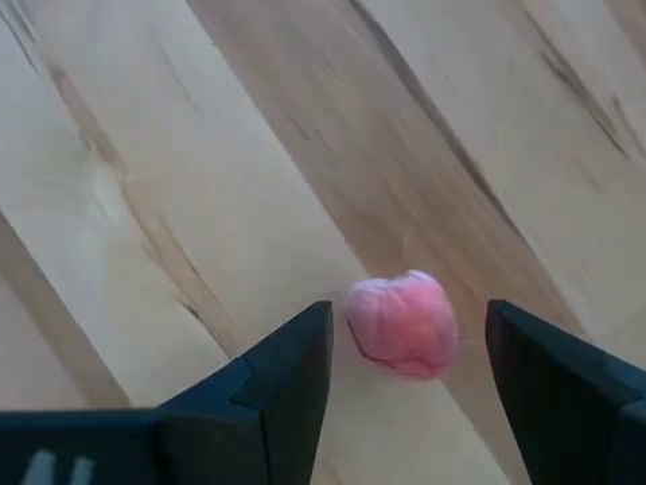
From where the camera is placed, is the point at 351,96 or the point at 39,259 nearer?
the point at 351,96

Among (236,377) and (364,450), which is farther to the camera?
(364,450)

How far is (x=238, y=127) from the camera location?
0.136 meters

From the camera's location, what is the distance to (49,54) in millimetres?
146

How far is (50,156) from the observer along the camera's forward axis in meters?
0.148

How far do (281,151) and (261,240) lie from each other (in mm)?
28

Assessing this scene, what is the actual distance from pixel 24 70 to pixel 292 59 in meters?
0.086

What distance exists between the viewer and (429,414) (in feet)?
0.424

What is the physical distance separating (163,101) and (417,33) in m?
0.080

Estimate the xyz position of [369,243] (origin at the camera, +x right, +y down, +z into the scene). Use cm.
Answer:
(1.4, 0.0, 13.1)

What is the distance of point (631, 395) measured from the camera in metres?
0.057

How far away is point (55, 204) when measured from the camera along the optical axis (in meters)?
0.148

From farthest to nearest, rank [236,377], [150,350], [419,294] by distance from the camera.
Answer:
1. [150,350]
2. [419,294]
3. [236,377]

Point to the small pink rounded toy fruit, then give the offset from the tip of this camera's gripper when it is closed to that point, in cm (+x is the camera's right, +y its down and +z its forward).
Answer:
[404,325], offset (-0.1, 0.3, 0.7)

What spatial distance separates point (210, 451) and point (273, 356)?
31 mm

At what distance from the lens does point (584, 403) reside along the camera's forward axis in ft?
0.201

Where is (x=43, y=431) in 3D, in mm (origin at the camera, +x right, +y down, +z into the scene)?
(-23, 15, 38)

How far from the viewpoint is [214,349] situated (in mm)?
141
